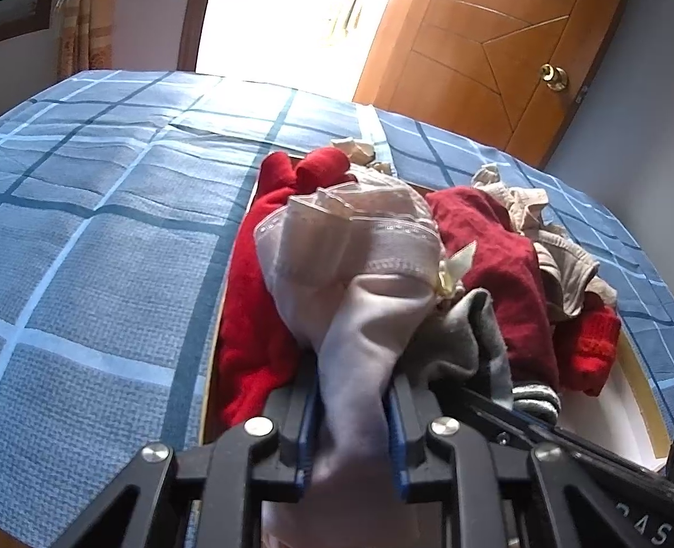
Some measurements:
depth at the small cream bow at (450, 268) = 5 in
real distance the small cream bow at (450, 268) to the panelled wooden door at (497, 34) = 36 in
true distance pixel (80, 200) to pixel (179, 409) = 6 in
which nearer pixel (376, 229) or the panelled wooden door at (497, 34) = pixel (376, 229)
depth margin pixel (80, 200) over pixel (115, 517) = 5 in
farthest of pixel (179, 409) and pixel (481, 10) = pixel (481, 10)
